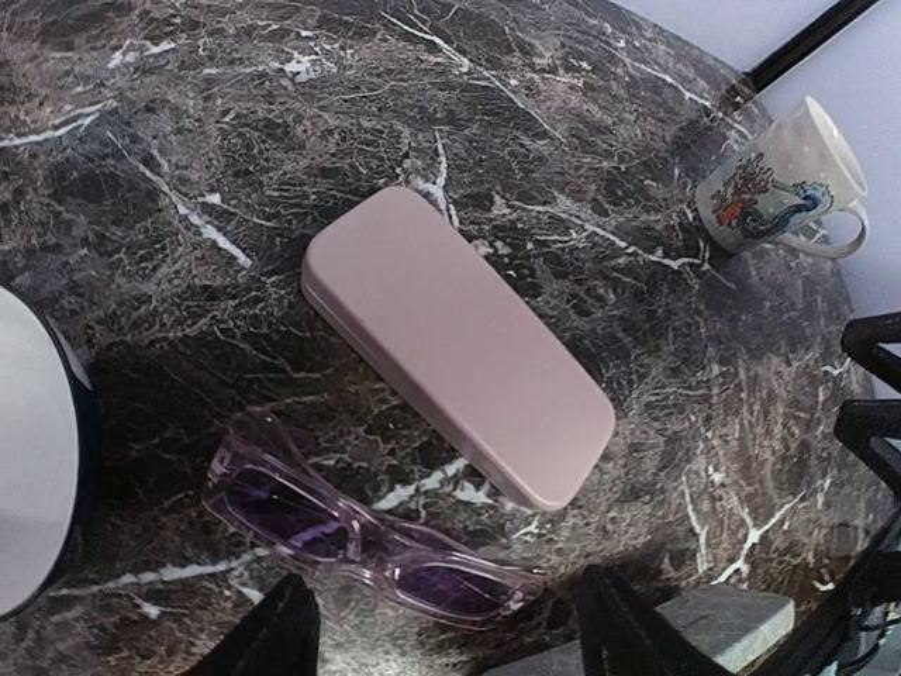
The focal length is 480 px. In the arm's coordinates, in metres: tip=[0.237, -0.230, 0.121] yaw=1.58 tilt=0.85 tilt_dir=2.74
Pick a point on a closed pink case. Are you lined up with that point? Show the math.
Closed pink case: at (458, 359)
Spot straight below the gripper: (339, 551)
Gap right in the picture ≈ 0.042 m
Gap up in the picture ≈ 0.081 m
Picture right, in the arm's axes = (cos(yaw), sin(yaw)) = (cos(1.58), sin(1.58)) = (-0.009, 1.000)
Picture up, in the arm's axes = (-sin(yaw), cos(yaw)) = (-1.000, -0.009)
Move = gap right * picture right + gap up * picture up = 0.042 * (-0.009, 1.000) + 0.081 * (-1.000, -0.009) = (-0.081, 0.041) m
Target = tip + move = (0.237, -0.230) + (-0.081, 0.041) = (0.156, -0.189) m
Distance to move = sqrt((-0.081)^2 + 0.041^2) = 0.091 m
Lined up (within 0.02 m)? 0.091 >= 0.02, so no
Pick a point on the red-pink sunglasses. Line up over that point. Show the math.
Red-pink sunglasses: at (369, 538)
Spot straight below the gripper: (339, 551)
Gap right in the picture ≈ 0.013 m
Gap up in the picture ≈ 0.006 m
Picture right, in the arm's axes = (cos(yaw), sin(yaw)) = (cos(1.58), sin(1.58)) = (-0.009, 1.000)
Picture up, in the arm's axes = (-sin(yaw), cos(yaw)) = (-1.000, -0.009)
Move = gap right * picture right + gap up * picture up = 0.013 * (-0.009, 1.000) + 0.006 * (-1.000, -0.009) = (-0.006, 0.013) m
Target = tip + move = (0.237, -0.230) + (-0.006, 0.013) = (0.231, -0.217) m
Distance to move = sqrt((-0.006)^2 + 0.013^2) = 0.014 m
Lined up before moving (within 0.02 m)? 0.014 < 0.02, so yes
